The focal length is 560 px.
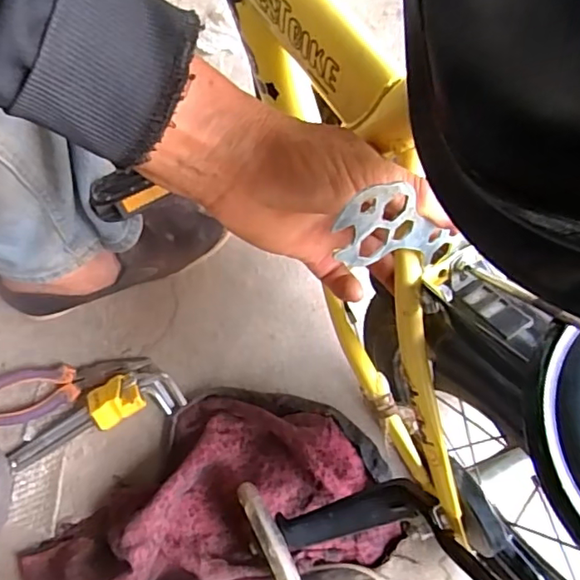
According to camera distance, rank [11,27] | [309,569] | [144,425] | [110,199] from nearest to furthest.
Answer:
[11,27] → [110,199] → [309,569] → [144,425]

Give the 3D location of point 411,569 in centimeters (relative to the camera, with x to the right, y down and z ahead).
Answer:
(12.7, 29.1, 57.9)

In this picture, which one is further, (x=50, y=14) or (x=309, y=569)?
(x=309, y=569)

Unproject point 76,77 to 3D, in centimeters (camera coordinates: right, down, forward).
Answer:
(-8.7, -8.6, 22.7)

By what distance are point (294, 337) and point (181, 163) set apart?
398mm

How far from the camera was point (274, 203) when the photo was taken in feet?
0.89

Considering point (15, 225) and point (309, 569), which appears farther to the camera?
point (309, 569)

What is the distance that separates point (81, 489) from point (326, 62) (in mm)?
517

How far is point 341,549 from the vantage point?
56.7 centimetres

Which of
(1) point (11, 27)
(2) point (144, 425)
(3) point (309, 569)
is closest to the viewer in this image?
(1) point (11, 27)

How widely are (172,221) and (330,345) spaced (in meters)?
0.23

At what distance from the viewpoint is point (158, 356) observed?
0.63 metres

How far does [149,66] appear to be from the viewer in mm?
236

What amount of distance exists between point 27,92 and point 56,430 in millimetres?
461

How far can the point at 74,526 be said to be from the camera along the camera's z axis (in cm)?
59.6

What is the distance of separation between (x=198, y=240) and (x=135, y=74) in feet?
1.31

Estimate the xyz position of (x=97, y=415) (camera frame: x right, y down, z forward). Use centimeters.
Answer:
(-20.0, 13.1, 58.0)

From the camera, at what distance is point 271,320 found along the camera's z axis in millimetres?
642

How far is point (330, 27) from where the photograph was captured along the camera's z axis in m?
0.29

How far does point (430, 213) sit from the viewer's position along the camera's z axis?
0.27 metres

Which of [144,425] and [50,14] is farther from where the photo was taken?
[144,425]

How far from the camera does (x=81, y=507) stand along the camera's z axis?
60.3cm
